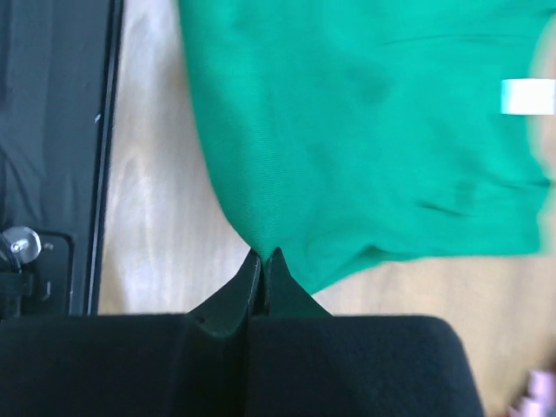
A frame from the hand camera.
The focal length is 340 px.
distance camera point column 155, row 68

27 cm

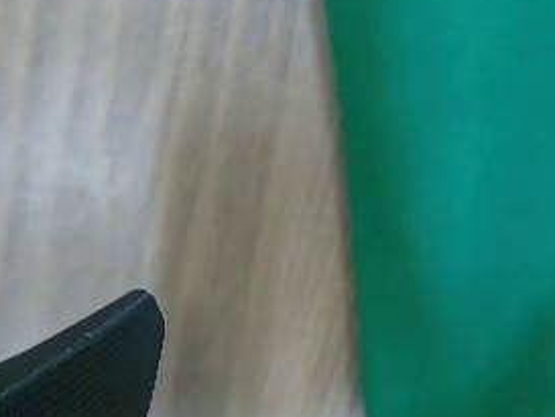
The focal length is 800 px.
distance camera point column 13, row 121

17 cm

